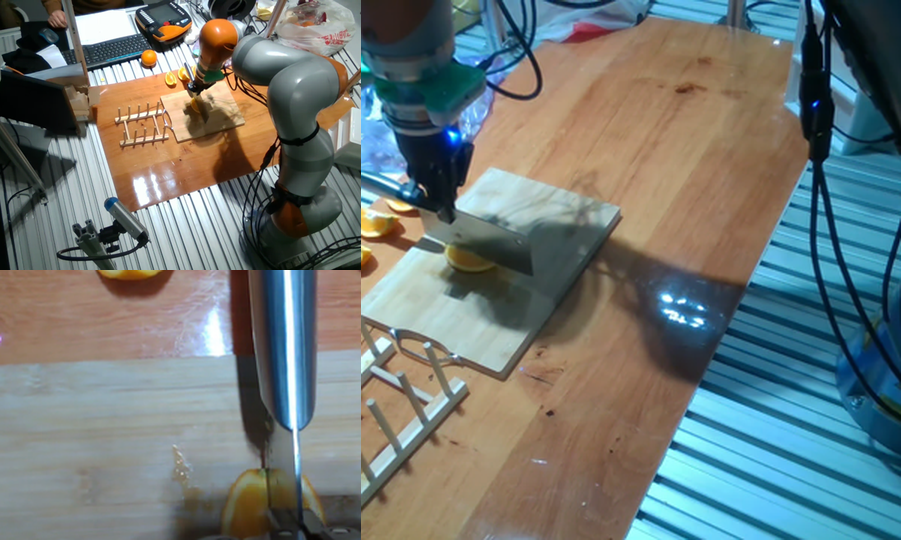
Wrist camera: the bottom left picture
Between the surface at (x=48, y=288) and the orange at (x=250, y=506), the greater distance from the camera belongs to the surface at (x=48, y=288).
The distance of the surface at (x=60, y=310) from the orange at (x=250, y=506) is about 14.7 centimetres.
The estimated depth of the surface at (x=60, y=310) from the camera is 31.6 centimetres.
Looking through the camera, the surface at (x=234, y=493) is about 28.6 centimetres away.
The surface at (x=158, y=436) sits 29.4 centimetres from the camera.
